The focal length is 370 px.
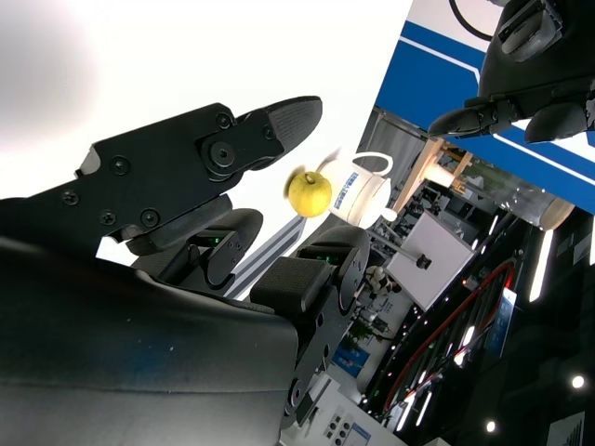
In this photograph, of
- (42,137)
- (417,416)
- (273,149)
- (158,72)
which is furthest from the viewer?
(417,416)

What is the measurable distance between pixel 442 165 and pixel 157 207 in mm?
1440

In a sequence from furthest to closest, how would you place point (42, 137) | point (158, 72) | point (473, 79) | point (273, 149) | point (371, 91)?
point (473, 79) > point (371, 91) > point (158, 72) > point (42, 137) > point (273, 149)

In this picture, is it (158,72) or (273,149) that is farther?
(158,72)

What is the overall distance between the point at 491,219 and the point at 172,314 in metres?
6.034

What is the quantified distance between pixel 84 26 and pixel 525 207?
1.570 m

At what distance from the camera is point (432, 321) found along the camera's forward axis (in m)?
5.381

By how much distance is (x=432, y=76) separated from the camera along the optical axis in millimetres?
1073

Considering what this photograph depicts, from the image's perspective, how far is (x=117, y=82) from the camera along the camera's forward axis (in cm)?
21.3

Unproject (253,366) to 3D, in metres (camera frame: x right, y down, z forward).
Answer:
(-0.010, 0.030, 0.078)

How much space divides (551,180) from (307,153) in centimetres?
86.1

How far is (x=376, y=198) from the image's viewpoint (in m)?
0.537

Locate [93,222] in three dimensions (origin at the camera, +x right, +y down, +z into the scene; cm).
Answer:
(-3.9, -0.1, 6.9)

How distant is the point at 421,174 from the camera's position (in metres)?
1.361

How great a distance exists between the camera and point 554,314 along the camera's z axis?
11.853 ft

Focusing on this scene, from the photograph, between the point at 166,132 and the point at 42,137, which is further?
the point at 42,137

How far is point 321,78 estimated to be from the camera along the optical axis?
443 mm

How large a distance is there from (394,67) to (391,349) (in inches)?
192.65

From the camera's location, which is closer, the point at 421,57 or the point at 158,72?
the point at 158,72

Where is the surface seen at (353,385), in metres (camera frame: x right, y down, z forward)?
(0.766, 2.282, 5.225)

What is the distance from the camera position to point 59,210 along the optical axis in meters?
0.066

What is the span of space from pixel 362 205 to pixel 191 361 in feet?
1.590

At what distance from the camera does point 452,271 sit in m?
1.570
